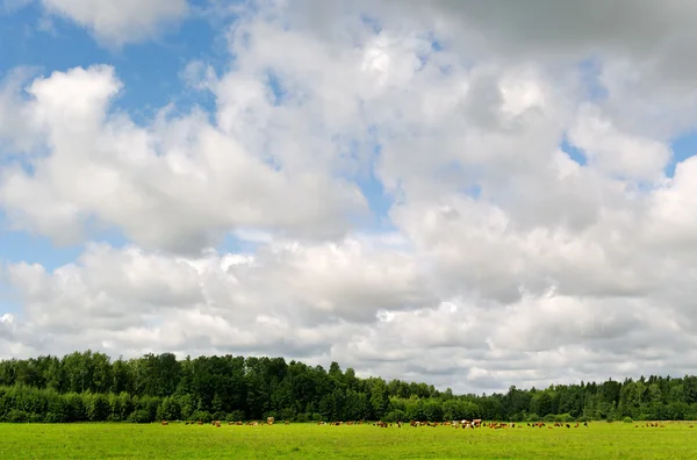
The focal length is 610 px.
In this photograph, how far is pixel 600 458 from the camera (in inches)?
1390

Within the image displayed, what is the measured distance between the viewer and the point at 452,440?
172ft

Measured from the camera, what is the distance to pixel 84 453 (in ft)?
117

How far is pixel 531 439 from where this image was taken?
55562mm

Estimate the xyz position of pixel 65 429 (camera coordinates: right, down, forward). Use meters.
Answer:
(-33.33, 23.47, 71.44)

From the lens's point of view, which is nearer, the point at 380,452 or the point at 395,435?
the point at 380,452

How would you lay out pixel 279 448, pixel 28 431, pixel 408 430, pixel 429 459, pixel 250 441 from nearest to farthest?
pixel 429 459, pixel 279 448, pixel 250 441, pixel 28 431, pixel 408 430

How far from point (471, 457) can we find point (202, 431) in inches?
1690

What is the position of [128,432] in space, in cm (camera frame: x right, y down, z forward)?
(-2314, 2130, 6372)

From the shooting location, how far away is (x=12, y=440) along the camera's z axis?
46.7m

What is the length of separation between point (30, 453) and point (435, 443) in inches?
1150

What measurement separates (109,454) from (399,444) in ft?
70.9

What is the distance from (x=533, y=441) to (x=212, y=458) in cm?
3021

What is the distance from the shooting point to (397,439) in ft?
176

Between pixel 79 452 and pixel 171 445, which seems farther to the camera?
pixel 171 445

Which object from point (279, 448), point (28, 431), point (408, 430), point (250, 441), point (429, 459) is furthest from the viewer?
point (408, 430)

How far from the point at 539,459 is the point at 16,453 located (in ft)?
98.9

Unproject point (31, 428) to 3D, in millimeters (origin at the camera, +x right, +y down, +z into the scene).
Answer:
(-38212, 23909, 73188)

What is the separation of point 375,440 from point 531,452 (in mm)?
16024

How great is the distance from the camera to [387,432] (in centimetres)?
7019

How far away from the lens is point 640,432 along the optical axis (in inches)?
2889

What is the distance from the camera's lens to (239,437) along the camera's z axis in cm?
5741

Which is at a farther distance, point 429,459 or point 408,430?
point 408,430
